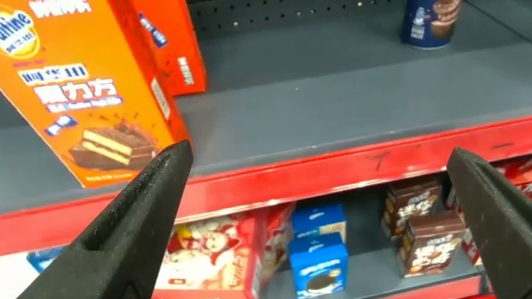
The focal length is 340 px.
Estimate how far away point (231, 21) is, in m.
0.49
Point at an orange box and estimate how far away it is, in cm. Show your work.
Position in the image: (72, 89)
Endpoints: (9, 101), (145, 44)
Apparent size = √((145 − 9)² + (101 − 44)²) = 147 px
True size ≈ 10.1 cm
Depth = focal length × true size ÷ apparent size = 340 × 10.1 ÷ 147 = 23.4 cm
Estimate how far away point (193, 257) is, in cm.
45.9
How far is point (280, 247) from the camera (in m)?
0.64
